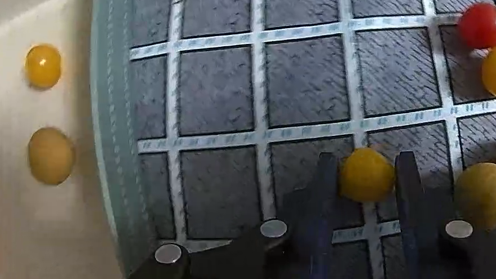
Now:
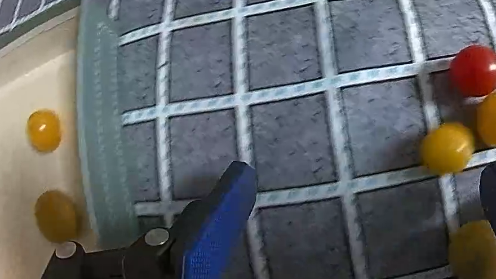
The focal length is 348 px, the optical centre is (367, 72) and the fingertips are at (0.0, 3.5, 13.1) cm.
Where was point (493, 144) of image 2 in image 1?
[495, 94]
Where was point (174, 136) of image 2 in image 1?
[185, 71]
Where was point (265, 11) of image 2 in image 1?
out of view
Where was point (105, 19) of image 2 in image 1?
out of view
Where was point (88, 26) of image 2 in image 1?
out of view
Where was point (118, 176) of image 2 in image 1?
[123, 112]
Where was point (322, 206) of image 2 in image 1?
[334, 143]
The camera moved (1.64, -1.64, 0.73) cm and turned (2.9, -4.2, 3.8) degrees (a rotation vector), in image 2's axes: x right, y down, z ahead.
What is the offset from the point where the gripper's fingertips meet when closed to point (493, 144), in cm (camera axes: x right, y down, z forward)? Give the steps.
Match in image 1: (495, 94)
Lens distortion: too large to triangulate
Depth by eye ~ 13.1 cm
Right of the camera ~ 5.1 cm
Down from the camera ~ 2.9 cm
Offset = (right, down, depth) - fingertips = (5.1, 2.9, 13.1) - (0.0, 3.5, 13.1) = (5.1, -0.6, 0.0) cm
Is that point where the fingertips would close? no
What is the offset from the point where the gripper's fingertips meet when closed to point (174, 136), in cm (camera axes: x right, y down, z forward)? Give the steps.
Match in image 1: (185, 71)
Lens distortion: too large to triangulate
Depth by eye ~ 13.5 cm
Right of the camera ~ -8.5 cm
Down from the camera ~ 2.8 cm
Offset = (right, down, depth) - fingertips = (-8.5, 2.8, 13.5) - (0.0, 3.5, 13.1) = (-8.5, -0.7, 0.4) cm
Is that point where the fingertips would close? no
